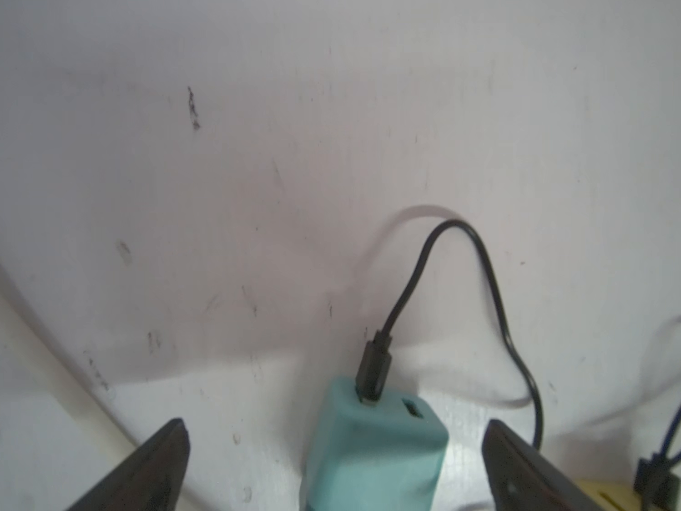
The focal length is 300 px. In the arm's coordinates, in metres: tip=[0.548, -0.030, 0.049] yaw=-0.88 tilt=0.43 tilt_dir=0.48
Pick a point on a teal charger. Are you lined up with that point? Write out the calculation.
Teal charger: pixel (373, 452)
Going straight down, the gripper lands at: (305, 379)
Gap right in the image: about 0.020 m
Gap up in the image: about -0.012 m
Image right, in the arm's axes = (cos(yaw), sin(yaw)) = (cos(-0.88), sin(-0.88)) = (0.637, -0.771)
Image up, in the arm's axes = (-sin(yaw), cos(yaw)) = (0.771, 0.637)
Move = gap right * image right + gap up * image up = 0.020 * (0.637, -0.771) + (-0.012) * (0.771, 0.637) = (0.003, -0.023) m
Goal = tip + move = (0.548, -0.030) + (0.003, -0.023) = (0.551, -0.053) m
Length of the move = sqrt(0.003^2 + (-0.023)^2) = 0.023 m
Lined up (within 0.02 m)? 0.023 >= 0.02, so no
